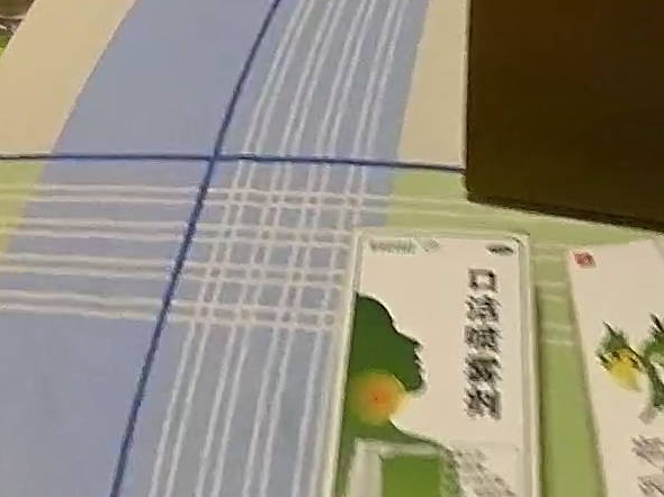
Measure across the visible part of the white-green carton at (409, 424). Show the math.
True size ≈ 5.5 cm
Edges: (329, 424), (538, 424)
Size in pixels = 538 - 329 = 209 px
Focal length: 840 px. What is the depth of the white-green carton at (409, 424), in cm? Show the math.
Distance from the camera = focal length × true size / size in pixels = 840 × 5.5 / 209 = 22.1 cm
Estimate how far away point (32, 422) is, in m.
0.254
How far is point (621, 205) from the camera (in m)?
0.291
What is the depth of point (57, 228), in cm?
29.8
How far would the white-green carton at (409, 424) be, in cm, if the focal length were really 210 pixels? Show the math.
Distance from the camera = focal length × true size / size in pixels = 210 × 5.5 / 209 = 5.5 cm
